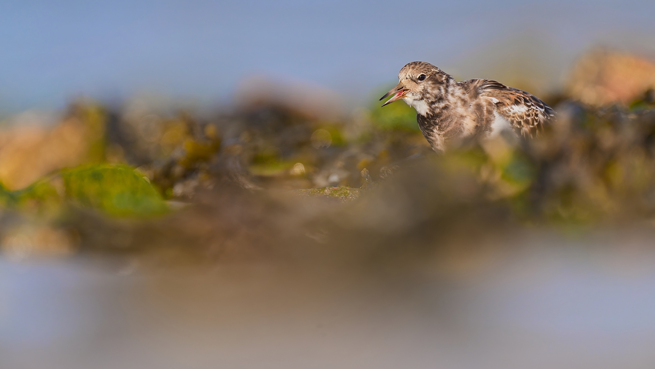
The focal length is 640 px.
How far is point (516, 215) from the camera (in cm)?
51.8
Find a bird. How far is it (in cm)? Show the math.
Pixel: (466, 106)
Endpoints: (386, 93), (551, 121)
Apparent size = sqrt((551 - 386)**2 + (121 - 93)**2) = 167 px
Physical size ~ 20.0 cm
Depth = focal length * physical size / apparent size = 640 * 20.0 / 167 = 76.6 cm
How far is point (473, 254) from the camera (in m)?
0.52
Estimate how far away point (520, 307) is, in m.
0.52
